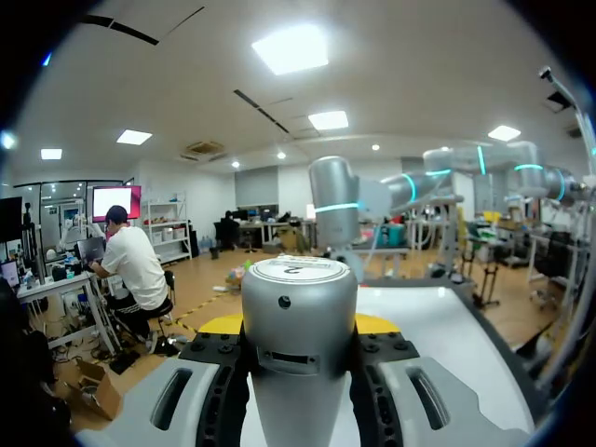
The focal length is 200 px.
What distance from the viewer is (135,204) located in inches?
60.00

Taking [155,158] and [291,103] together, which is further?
[155,158]

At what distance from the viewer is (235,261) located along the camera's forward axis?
13.921 ft

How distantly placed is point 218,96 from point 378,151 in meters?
3.79

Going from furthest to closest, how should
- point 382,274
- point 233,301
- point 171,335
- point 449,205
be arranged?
point 382,274, point 233,301, point 449,205, point 171,335

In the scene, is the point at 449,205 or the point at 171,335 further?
the point at 449,205

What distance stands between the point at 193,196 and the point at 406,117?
17.242 feet

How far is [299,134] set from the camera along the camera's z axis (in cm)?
364.6

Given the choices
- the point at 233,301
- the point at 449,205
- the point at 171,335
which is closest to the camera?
the point at 171,335

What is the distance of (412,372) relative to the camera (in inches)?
1.92

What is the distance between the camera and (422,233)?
4.18 meters

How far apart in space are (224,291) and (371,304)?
2.50 meters

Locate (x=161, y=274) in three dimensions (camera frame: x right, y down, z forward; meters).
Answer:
(-1.072, 0.333, 1.195)

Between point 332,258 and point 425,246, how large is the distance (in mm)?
4715

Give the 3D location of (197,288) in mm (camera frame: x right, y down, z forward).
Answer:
(-1601, 882, 2623)

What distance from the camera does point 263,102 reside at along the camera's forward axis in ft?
7.61

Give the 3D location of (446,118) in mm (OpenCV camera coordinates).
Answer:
(2450, -1907, 2285)

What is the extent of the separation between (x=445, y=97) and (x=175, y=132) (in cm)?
432.6

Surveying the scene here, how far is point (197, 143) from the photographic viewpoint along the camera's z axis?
11.088ft

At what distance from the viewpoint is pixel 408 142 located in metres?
3.59

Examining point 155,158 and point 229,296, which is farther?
point 155,158

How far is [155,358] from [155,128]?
3227mm

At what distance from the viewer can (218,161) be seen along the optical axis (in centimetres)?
461.2
